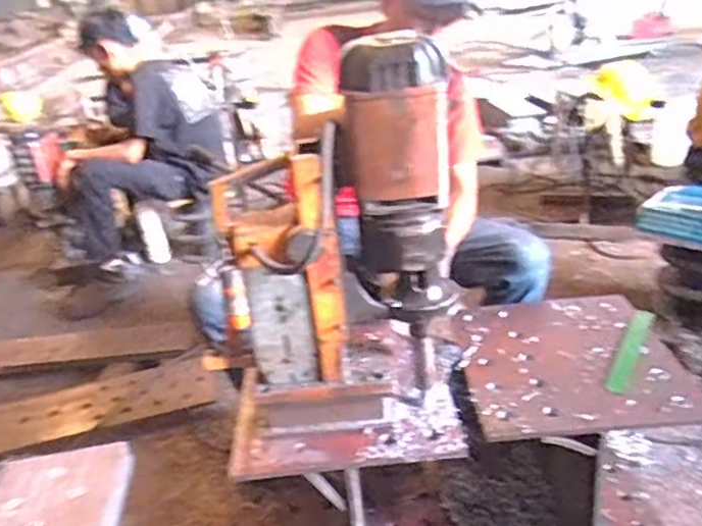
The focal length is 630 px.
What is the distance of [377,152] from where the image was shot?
883 millimetres

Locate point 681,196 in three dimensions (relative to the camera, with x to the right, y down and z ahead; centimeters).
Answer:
(108.4, -22.0, 208.9)

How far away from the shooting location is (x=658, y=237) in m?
1.981

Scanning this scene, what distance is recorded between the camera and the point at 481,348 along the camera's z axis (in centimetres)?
126.9

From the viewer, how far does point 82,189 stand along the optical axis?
273.0 cm

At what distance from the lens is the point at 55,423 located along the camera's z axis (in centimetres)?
189.1

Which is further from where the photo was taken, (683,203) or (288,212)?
(683,203)

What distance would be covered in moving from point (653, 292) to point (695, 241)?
0.450 meters

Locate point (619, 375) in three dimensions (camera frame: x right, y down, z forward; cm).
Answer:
(49.2, 20.6, 116.3)

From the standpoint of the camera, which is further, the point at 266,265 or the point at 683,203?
the point at 683,203

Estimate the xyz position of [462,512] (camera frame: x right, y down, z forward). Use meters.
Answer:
(0.241, 0.539, 1.370)

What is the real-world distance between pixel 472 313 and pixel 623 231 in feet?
5.246

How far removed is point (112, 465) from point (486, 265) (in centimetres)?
87.8

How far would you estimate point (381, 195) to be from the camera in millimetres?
912

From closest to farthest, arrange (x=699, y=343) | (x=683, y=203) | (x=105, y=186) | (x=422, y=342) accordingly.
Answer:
(x=422, y=342) < (x=699, y=343) < (x=683, y=203) < (x=105, y=186)

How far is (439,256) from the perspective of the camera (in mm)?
944

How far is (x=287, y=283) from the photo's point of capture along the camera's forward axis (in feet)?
3.206

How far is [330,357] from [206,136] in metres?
2.069

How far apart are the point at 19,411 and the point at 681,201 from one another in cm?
220.1

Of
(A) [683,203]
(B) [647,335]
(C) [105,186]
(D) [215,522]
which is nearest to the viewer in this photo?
(B) [647,335]

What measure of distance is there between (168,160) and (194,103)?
0.271 metres

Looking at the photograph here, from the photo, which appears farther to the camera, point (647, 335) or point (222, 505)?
point (222, 505)

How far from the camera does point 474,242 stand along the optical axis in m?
1.455
